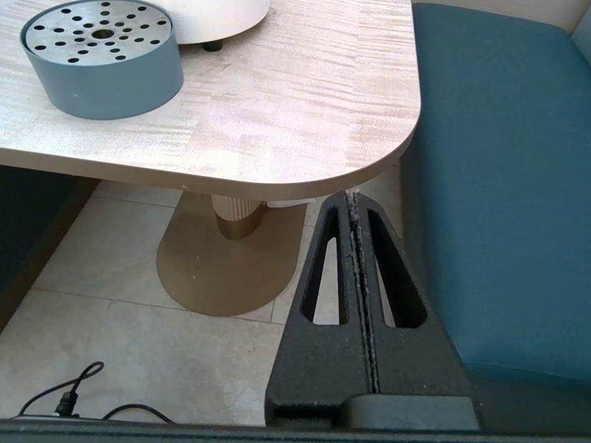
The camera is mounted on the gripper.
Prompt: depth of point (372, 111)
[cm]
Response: About 38.4 centimeters from the camera.

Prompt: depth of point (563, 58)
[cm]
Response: About 104.2 centimeters from the camera.

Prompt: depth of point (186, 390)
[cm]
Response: About 88.6 centimeters from the camera.

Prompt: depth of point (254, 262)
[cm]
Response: About 107.6 centimeters from the camera.

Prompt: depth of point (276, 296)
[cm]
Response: About 102.3 centimeters from the camera.

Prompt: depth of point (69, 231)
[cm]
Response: About 114.9 centimeters from the camera.

